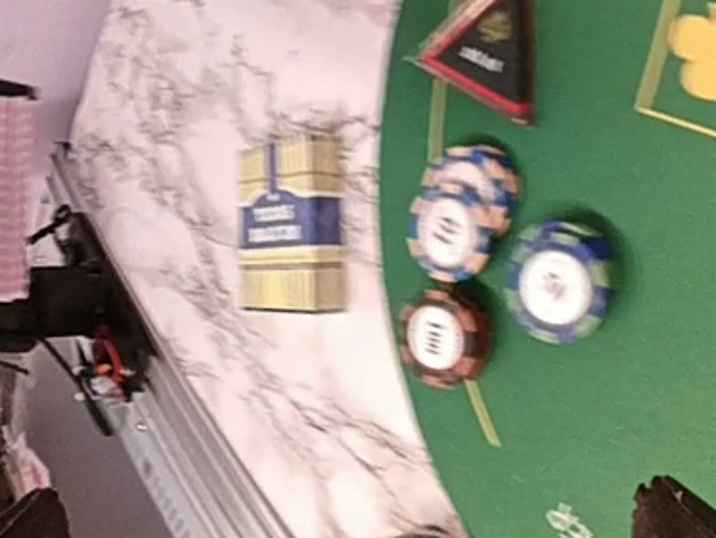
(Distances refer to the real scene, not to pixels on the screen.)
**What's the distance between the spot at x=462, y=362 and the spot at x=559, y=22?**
140 millimeters

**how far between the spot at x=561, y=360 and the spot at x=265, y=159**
189 millimeters

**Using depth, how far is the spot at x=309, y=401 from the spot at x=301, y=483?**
51 millimeters

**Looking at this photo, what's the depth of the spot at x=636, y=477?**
221 millimeters

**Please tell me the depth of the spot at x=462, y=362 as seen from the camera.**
260 millimeters

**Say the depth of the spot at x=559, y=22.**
236 millimeters

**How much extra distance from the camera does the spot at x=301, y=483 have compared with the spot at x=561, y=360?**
120 millimeters

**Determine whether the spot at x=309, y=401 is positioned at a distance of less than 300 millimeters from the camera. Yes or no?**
no

